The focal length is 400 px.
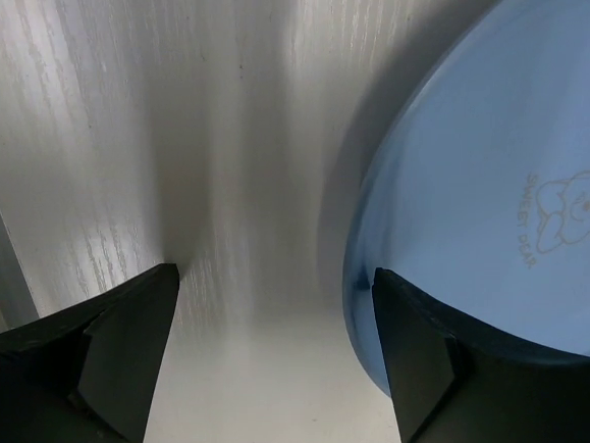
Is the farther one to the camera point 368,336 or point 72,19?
point 368,336

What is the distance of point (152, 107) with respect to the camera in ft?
0.397

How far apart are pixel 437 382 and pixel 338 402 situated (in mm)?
128

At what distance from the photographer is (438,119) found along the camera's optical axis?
0.136m

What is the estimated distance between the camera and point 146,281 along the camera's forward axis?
120mm

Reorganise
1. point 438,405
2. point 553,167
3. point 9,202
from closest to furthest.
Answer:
point 438,405 < point 9,202 < point 553,167

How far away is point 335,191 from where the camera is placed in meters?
0.143

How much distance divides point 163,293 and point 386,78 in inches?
3.97

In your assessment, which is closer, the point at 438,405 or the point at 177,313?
the point at 438,405

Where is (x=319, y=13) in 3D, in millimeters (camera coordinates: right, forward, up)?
(7, 116, 60)

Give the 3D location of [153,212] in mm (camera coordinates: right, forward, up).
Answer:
(-49, 137, 3)

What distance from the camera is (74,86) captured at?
0.378ft

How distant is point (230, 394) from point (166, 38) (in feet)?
0.492

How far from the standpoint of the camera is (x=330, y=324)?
17.2 centimetres

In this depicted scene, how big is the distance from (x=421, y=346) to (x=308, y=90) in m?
0.081

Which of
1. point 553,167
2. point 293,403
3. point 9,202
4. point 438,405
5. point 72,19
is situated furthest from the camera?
point 293,403

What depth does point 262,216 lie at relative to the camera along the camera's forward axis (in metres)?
0.143

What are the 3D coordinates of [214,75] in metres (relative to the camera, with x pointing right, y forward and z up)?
(-0.024, 0.120, 0.044)

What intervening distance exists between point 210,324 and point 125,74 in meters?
0.098

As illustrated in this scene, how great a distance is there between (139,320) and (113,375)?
0.060ft

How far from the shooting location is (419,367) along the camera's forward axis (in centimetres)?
9.4

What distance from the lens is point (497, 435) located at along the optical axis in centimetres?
6.3

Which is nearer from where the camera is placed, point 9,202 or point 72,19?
point 72,19
